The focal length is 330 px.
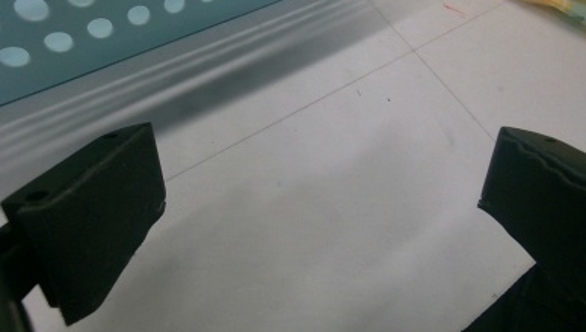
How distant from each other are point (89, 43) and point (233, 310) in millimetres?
116

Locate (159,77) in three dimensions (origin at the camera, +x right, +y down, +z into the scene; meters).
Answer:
(-0.060, -0.040, 0.148)

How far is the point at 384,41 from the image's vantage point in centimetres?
16.9

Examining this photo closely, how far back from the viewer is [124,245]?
2.88 inches

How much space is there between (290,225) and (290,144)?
0.036 meters

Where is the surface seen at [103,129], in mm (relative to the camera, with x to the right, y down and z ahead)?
(-79, -15, 137)

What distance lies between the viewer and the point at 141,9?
5.02 inches

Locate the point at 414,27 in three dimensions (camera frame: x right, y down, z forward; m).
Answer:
(0.066, -0.075, 0.175)

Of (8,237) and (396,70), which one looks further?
(396,70)

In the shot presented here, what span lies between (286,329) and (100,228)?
0.252ft

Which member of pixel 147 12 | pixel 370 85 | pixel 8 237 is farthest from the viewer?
pixel 370 85

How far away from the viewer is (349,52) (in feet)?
0.540

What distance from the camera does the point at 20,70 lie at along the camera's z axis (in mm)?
123

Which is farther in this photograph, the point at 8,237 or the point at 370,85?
the point at 370,85

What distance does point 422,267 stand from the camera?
5.04 inches

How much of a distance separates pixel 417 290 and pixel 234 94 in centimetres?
11.2

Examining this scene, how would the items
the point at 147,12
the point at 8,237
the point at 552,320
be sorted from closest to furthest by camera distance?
the point at 8,237 → the point at 552,320 → the point at 147,12

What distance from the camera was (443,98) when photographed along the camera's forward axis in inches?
6.27

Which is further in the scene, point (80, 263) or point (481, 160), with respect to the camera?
point (481, 160)

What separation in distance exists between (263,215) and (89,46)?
96 millimetres

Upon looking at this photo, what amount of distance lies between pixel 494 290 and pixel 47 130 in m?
0.191

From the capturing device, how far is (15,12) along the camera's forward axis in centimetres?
10.4

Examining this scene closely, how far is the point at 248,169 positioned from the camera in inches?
5.38
